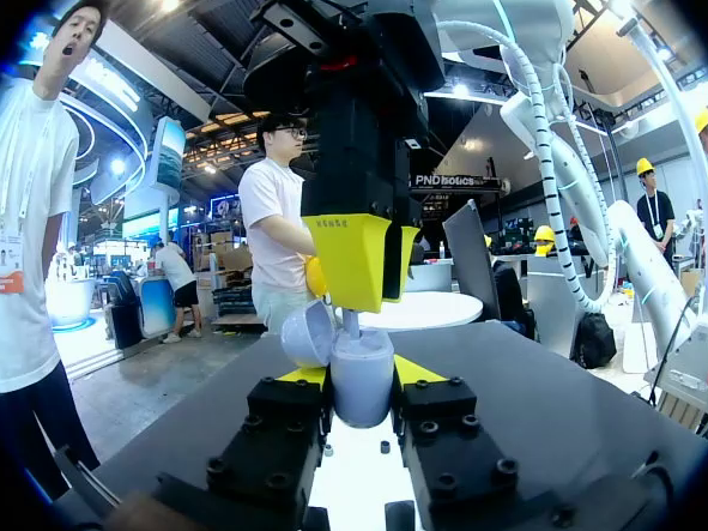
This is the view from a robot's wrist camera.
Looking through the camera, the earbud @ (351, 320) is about 0.100 meters away.
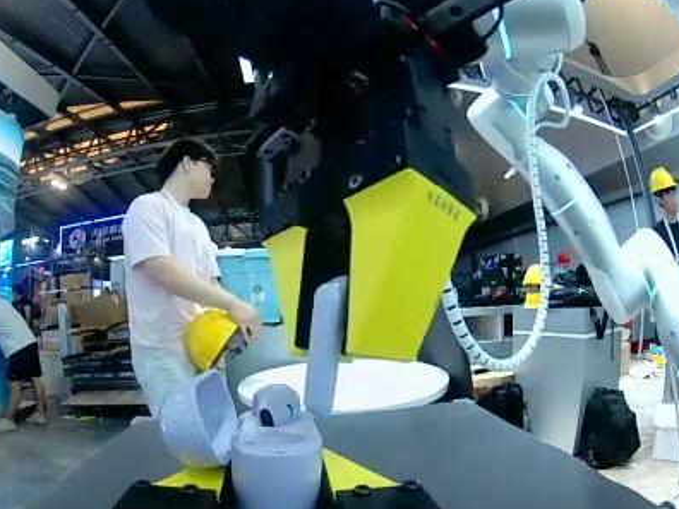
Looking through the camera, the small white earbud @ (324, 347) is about 0.078 meters away.
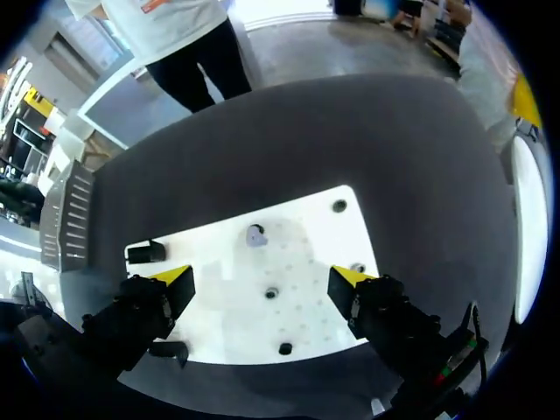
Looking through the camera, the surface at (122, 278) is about 0.195 meters away.
